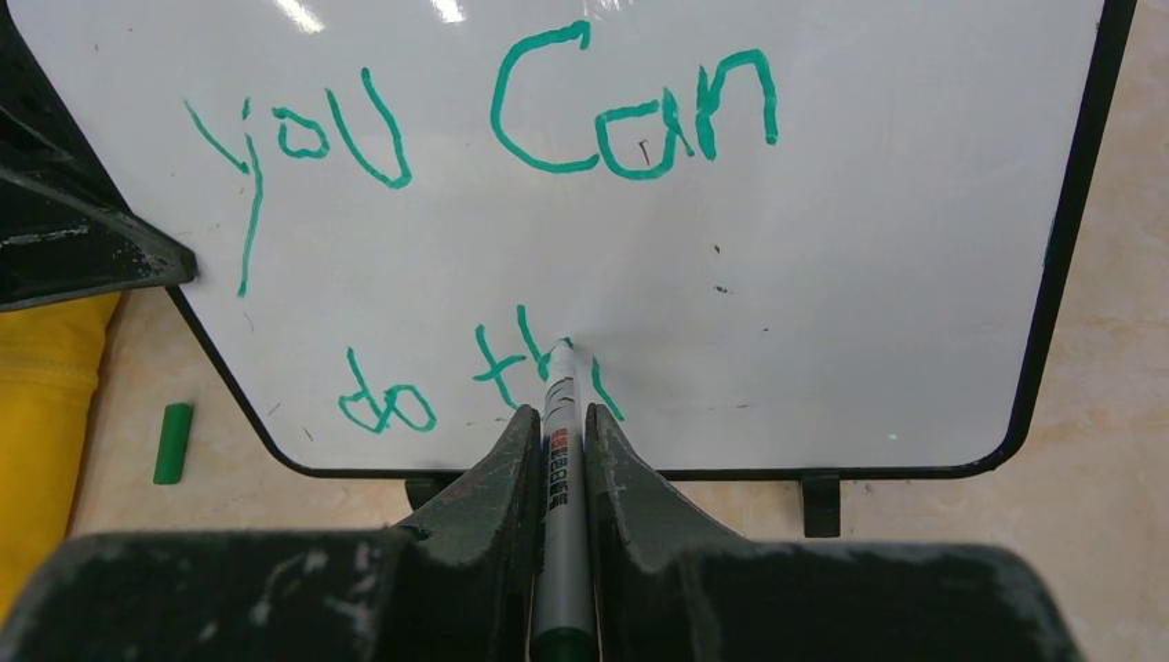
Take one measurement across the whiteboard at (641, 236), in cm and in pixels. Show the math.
Actual span: about 27.7 cm
Edge pixels: (173, 236), (1048, 236)
Apparent span = 1048 - 173 = 875 px
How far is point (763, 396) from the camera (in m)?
0.203
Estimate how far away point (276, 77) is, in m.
0.170
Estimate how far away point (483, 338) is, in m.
0.211
